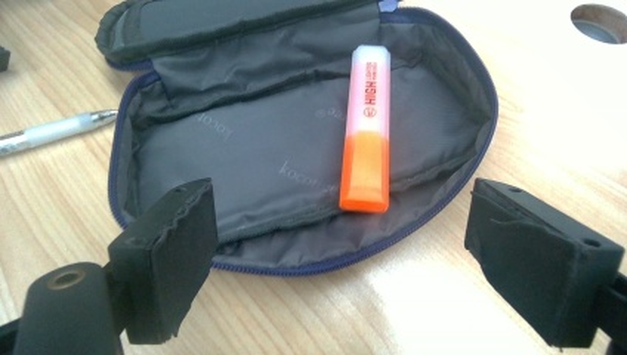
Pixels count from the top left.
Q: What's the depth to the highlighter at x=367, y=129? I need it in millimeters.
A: 176
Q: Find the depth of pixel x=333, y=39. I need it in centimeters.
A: 21.9
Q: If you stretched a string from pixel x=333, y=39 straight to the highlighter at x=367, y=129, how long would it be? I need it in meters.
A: 0.082
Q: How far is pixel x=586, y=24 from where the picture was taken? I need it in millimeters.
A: 269
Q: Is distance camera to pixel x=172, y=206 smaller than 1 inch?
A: no
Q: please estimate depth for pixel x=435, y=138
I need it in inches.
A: 7.5
